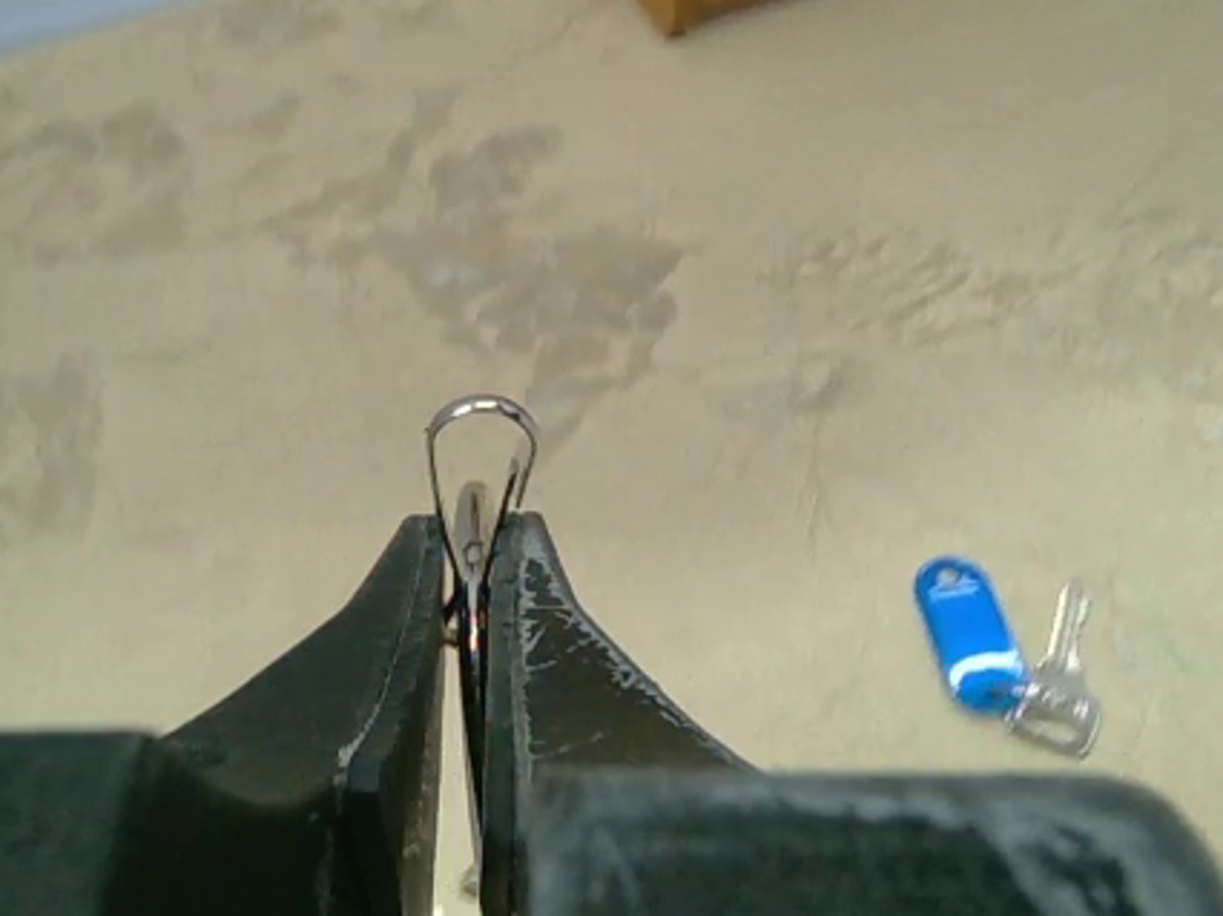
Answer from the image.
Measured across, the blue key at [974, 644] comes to 2.2 cm.
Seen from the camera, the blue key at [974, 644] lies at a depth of 31.9 cm.
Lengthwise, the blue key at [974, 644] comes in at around 4.8 cm.
